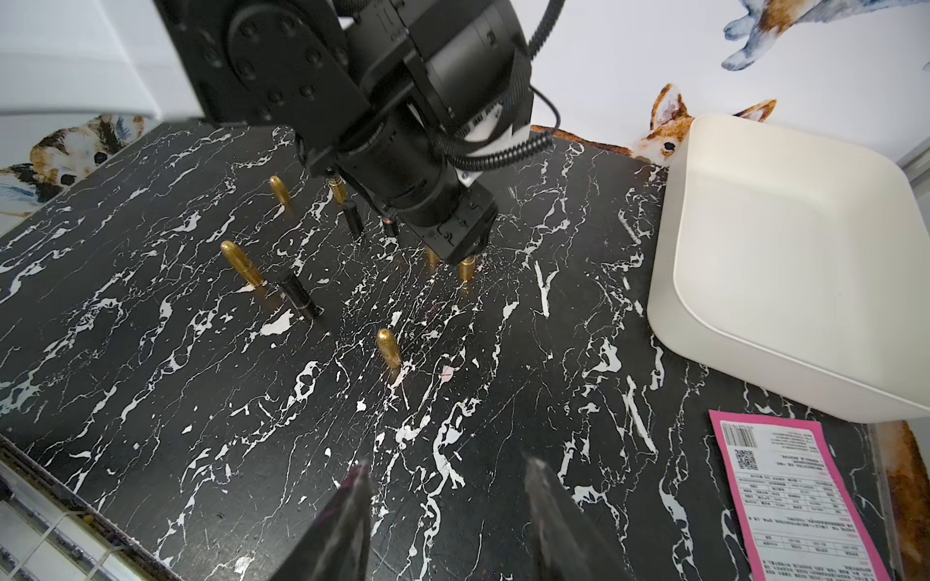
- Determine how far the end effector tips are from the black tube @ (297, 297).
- 32.6 centimeters
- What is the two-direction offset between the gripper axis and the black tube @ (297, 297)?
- 17.6 centimeters to the left, 7.9 centimeters down
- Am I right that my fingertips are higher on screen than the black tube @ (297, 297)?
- no
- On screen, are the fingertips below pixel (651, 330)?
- yes
